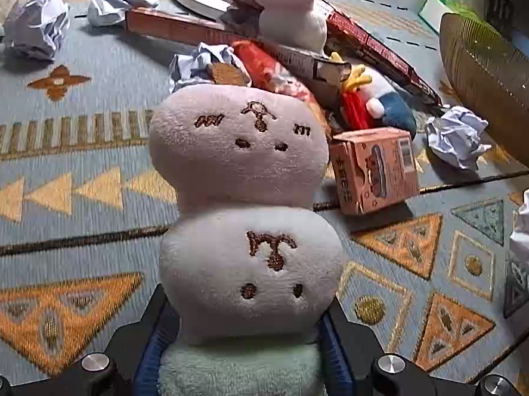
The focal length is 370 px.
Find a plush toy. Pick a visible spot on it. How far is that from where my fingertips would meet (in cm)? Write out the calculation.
Where the fingertips would meet: pixel (240, 293), depth ≈ 13.1 cm
Plush toy: pixel (250, 265), depth ≈ 8.5 cm
Ahead = object depth − fingertip depth = 8.5 − 13.1 = -4.6 cm
Right of the fingertips ≈ 0.2 cm
Down from the fingertips ≈ -1.9 cm
Straight-line distance = √(ahead² + right² + down²) = √((-4.6)² + 0.2² + (-1.9)²) = 5.0 cm
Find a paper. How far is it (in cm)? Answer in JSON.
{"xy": [452, 133], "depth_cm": 24.6}
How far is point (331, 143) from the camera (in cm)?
20.2
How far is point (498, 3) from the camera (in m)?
0.518
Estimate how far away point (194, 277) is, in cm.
8.4
